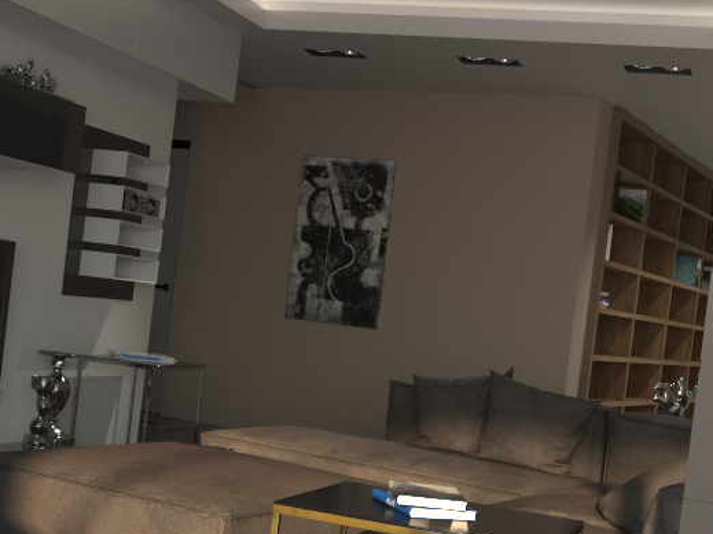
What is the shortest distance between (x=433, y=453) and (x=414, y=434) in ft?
1.60

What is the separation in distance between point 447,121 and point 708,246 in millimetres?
4103

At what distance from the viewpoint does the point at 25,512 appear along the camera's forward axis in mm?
3693

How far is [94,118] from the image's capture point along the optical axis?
6.53 metres

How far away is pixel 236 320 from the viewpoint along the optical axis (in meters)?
8.89

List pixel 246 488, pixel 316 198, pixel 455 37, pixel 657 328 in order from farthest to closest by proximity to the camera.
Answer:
pixel 657 328
pixel 316 198
pixel 455 37
pixel 246 488

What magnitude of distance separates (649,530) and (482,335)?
509 cm

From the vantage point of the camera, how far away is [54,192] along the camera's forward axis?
6.25m

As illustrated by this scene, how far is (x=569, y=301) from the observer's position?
765cm

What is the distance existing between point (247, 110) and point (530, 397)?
456cm

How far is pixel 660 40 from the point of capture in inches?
244

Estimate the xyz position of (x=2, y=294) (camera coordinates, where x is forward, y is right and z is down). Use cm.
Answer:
(570, -165, 13)

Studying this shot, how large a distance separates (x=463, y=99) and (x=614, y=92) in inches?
43.3

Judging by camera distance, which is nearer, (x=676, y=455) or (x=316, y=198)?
(x=676, y=455)

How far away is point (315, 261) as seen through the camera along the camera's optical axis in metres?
8.57

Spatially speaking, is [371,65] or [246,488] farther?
[371,65]

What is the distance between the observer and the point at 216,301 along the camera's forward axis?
9.00 metres

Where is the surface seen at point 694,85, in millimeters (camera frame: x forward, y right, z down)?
(7004, 1961, -1048)

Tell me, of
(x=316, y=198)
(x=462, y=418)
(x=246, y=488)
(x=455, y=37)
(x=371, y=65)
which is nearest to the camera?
(x=246, y=488)

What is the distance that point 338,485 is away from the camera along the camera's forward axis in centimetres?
292

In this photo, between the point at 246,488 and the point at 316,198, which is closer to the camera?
the point at 246,488

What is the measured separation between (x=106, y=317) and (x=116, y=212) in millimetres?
627

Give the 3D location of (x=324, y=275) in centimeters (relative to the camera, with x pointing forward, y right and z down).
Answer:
(853, -22, 6)
